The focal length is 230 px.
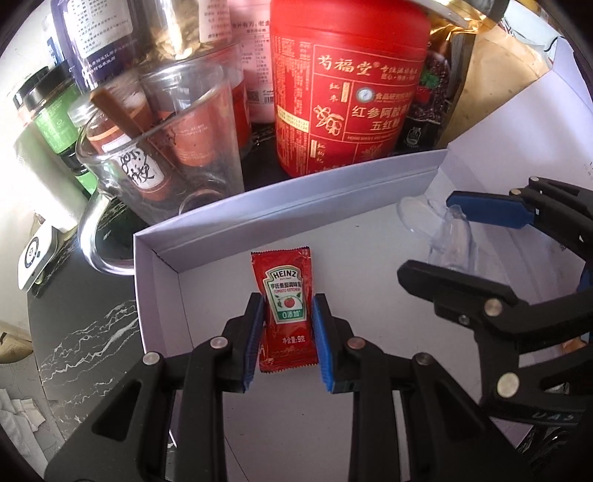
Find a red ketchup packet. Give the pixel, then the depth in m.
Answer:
(286,308), 0.115 m

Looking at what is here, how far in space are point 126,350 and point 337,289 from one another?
0.573ft

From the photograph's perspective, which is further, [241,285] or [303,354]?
[241,285]

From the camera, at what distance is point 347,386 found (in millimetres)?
63

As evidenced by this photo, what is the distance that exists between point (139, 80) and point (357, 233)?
20.9cm

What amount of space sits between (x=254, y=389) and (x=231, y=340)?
0.09 metres

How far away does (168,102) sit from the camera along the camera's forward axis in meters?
0.13

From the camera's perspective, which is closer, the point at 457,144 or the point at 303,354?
the point at 303,354

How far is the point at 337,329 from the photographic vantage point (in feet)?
0.28

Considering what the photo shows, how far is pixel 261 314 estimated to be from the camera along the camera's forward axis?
10.2cm

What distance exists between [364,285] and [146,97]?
0.22 meters

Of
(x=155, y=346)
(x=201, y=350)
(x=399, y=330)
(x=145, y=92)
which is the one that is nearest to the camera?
(x=201, y=350)

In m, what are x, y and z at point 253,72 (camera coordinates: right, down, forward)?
(-0.032, -0.147, 0.160)

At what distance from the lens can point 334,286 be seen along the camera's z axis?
16.7 centimetres

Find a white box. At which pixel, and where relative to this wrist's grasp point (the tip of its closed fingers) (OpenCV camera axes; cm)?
(297, 211), offset (0.4, -5.3, 1.8)

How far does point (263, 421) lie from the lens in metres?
0.12

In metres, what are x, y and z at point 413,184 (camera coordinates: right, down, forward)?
(0.103, -0.047, 0.169)

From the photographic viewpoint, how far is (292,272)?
12.3 centimetres

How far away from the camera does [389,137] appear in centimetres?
14.1
